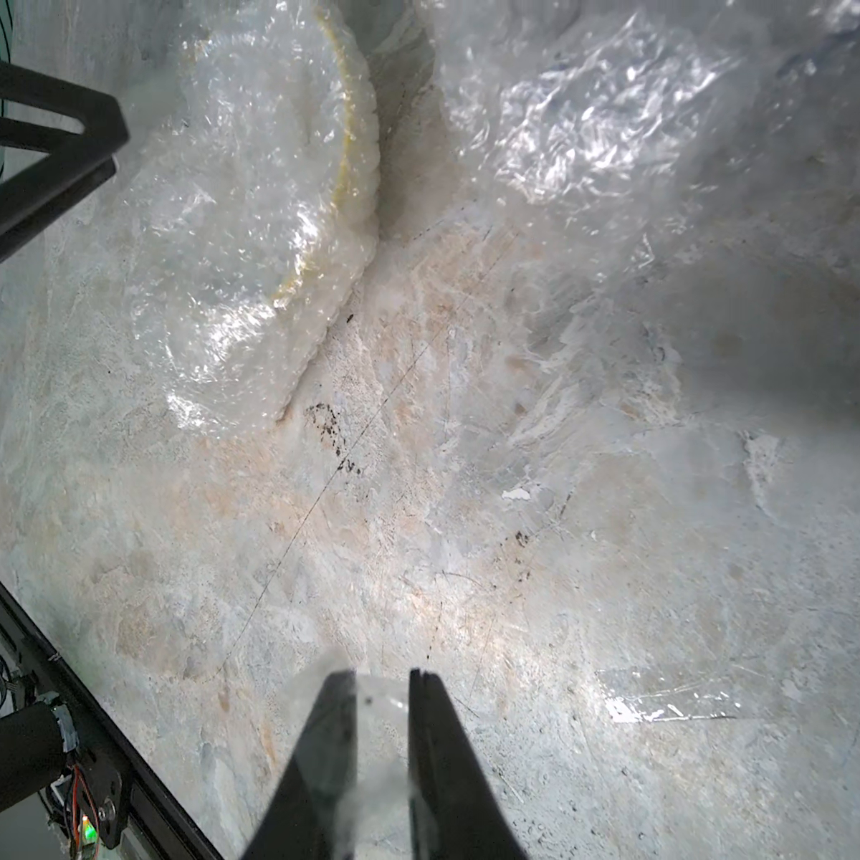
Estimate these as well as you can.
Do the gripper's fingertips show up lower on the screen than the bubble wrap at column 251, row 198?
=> yes
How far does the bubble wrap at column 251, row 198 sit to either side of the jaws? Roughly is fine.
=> left 6 centimeters
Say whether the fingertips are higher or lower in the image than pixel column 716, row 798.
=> higher
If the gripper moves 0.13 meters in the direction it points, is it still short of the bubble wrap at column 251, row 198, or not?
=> yes
